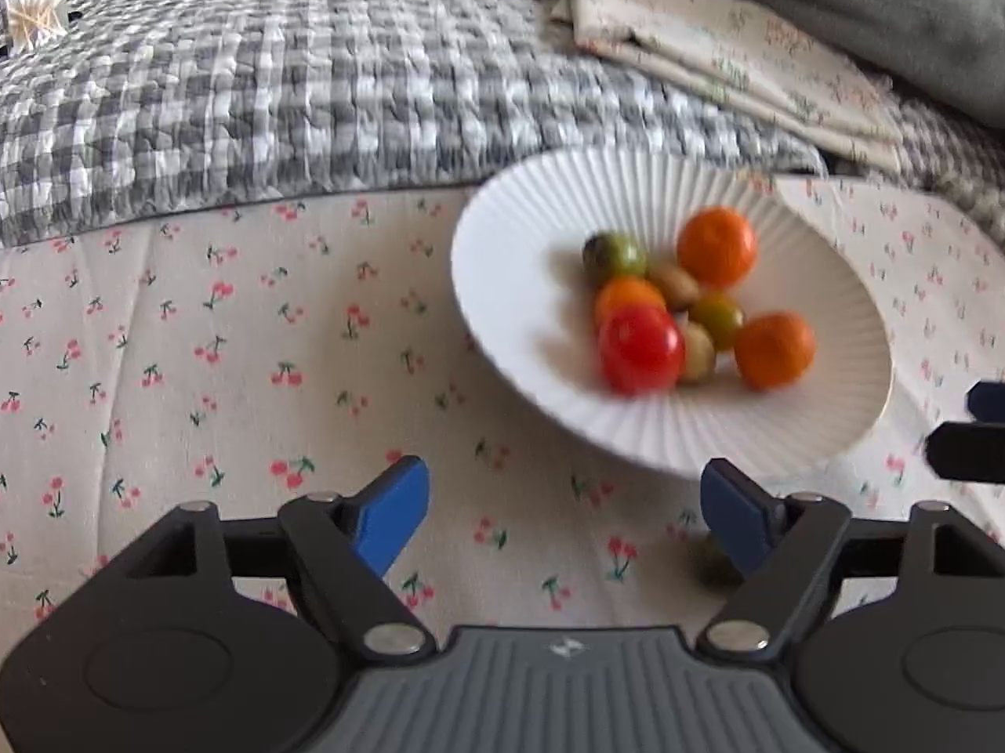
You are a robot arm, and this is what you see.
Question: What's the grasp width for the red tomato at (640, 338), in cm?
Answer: 3.4 cm

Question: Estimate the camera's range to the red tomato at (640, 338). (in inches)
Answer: 8.8 in

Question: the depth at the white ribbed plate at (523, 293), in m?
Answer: 0.258 m

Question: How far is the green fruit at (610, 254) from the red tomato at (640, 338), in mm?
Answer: 65 mm

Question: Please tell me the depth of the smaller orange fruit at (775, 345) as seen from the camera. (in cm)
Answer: 24.1 cm

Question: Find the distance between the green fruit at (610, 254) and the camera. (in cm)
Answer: 27.4 cm

